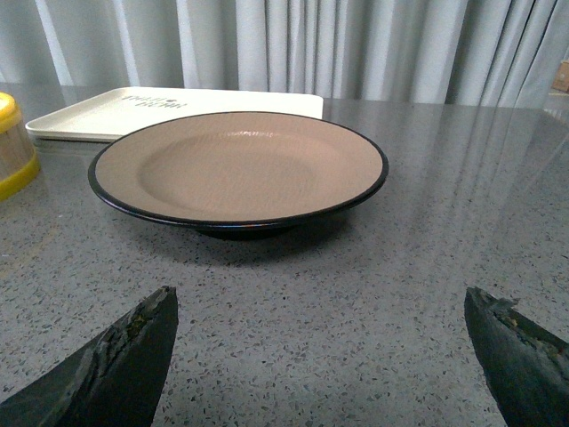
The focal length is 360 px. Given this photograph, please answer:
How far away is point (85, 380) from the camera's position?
6.5 cm

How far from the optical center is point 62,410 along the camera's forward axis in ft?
0.193

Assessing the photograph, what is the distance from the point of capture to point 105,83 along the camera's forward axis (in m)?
0.746

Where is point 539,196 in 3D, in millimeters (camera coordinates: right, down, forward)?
(242, -21, 333)

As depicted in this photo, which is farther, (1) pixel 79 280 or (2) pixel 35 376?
(1) pixel 79 280

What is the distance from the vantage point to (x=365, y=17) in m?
0.624

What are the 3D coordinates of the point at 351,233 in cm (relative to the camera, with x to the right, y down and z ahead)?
(5.0, 1.2, 26.9)

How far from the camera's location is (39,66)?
752 millimetres

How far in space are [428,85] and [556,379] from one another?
2.250 feet

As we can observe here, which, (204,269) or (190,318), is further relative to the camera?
(204,269)

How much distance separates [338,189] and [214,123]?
16.4cm

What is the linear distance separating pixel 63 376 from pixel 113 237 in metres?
0.214

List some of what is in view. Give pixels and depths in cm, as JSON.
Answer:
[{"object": "tray", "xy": [170, 108], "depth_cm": 58.4}, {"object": "plate", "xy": [238, 170], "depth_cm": 32.0}]

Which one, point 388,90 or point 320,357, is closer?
point 320,357

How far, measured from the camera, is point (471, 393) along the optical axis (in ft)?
0.512

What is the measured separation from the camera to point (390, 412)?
0.149m

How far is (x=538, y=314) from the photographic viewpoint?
7.90 inches

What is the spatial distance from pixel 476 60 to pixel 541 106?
15.4 cm
